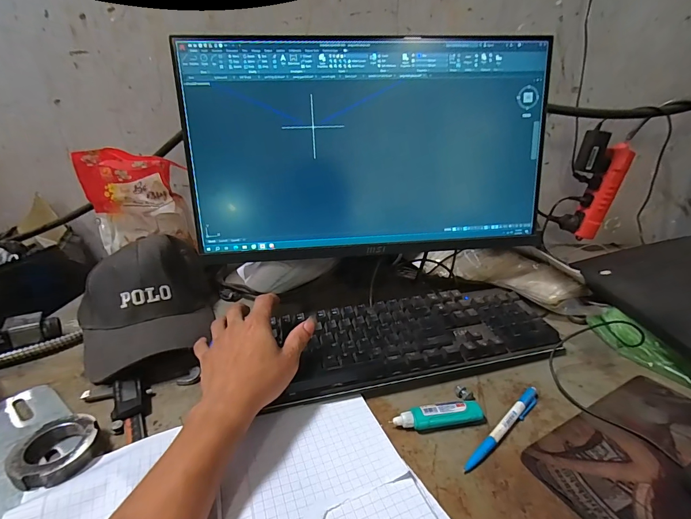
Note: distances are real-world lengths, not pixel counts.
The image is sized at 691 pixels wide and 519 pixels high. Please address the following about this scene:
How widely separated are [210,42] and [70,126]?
66.8 centimetres

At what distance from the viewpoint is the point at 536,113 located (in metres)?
0.487

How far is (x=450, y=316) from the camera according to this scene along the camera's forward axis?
0.473m

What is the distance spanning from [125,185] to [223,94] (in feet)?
0.791

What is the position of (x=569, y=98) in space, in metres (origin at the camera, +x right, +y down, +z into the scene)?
(0.493, -0.354, 0.765)

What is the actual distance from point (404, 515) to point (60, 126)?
42.58 inches

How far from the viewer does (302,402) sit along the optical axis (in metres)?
0.380

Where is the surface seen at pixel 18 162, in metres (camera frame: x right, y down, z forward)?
(-0.829, -0.246, 0.882)

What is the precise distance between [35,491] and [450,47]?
64.2cm

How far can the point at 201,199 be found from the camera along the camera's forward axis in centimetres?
46.3

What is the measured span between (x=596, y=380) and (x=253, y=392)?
1.269ft

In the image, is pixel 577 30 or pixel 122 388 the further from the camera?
pixel 577 30

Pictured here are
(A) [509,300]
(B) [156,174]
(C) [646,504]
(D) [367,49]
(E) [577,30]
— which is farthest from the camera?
(E) [577,30]

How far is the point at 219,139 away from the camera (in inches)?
17.81

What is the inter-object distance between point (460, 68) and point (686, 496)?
49.7 cm

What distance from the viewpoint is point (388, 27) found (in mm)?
752

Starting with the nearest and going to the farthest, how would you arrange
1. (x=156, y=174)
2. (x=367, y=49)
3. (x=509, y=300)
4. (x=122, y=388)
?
1. (x=122, y=388)
2. (x=367, y=49)
3. (x=509, y=300)
4. (x=156, y=174)

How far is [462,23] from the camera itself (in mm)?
746

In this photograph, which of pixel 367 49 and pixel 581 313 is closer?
pixel 367 49

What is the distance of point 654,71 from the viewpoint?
757mm

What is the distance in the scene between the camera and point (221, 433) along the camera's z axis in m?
0.273

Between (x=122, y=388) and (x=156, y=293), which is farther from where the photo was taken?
(x=156, y=293)

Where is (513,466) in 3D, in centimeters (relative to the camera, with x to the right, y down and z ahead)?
(15.2, 18.7, 31.4)
